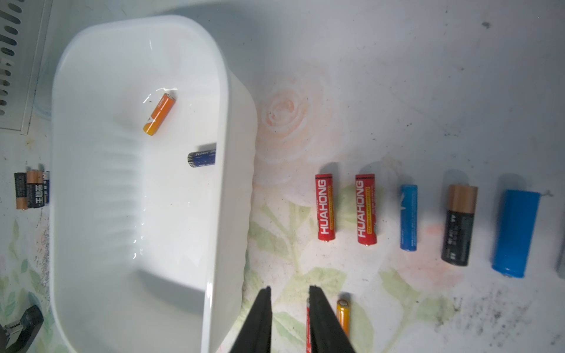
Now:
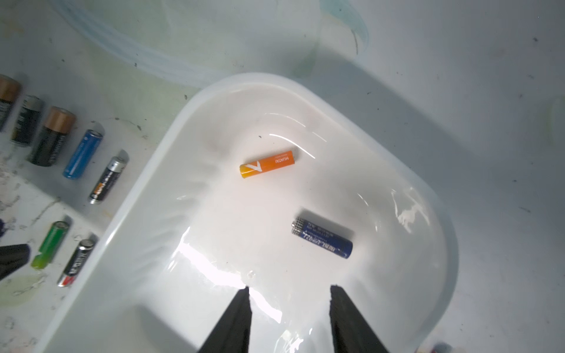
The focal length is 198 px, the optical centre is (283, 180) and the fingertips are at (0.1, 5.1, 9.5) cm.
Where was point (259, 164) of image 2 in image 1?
[152, 117]
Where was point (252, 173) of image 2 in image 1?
[152, 126]
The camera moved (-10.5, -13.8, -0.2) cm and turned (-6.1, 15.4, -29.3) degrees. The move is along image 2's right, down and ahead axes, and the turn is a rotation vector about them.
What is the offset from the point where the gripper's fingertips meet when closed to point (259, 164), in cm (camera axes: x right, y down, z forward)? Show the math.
In image 1: (152, 117)
Lens distortion: small
Corrected for the turn = (152, 117) rotated by (6.1, -15.4, 29.3) degrees = (121, -15)
Shift in y = -15 - 164 = -179 px
Pixels from centre = -15 - 180 = -195 px
Depth = (focal length · move down - pixels from centre · move ahead) / shift = (198 · (-13.8) - (-195) · (-0.2)) / (-179) = (-2732.4 - 39) / (-179) = -2771.4 / (-179) = 15.5 cm
Right of the camera = (x - centre x) · depth / focal length = (259 - 283) · 15.5 / 198 = -1.9 cm
Down from the camera = (y - centre y) · depth / focal length = (164 - 180) · 15.5 / 198 = -1.3 cm
From the fingertips = (right, down, depth) - fingertips = (-1.9, -1.3, 15.5) - (0.1, 5.1, 9.5) = (-2.0, -6.4, 6.0) cm
Between the fingers? no
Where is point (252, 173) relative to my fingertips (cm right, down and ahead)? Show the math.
In image 1: (152, 126)
Lens distortion: small
Corrected for the turn = (152, 126) rotated by (6.1, -15.4, 29.3) degrees = (116, -5)
Shift in y = -5 - 173 = -178 px
Pixels from centre = -5 - 180 = -185 px
Depth = (focal length · move down - pixels from centre · move ahead) / shift = (198 · (-13.8) - (-185) · (-0.2)) / (-178) = (-2732.4 - 37) / (-178) = -2769.4 / (-178) = 15.6 cm
Right of the camera = (x - centre x) · depth / focal length = (252 - 283) · 15.6 / 198 = -2.4 cm
Down from the camera = (y - centre y) · depth / focal length = (173 - 180) · 15.6 / 198 = -0.6 cm
From the fingertips = (right, down, depth) - fingertips = (-2.4, -0.6, 15.6) - (0.1, 5.1, 9.5) = (-2.5, -5.7, 6.1) cm
Between the fingers? no
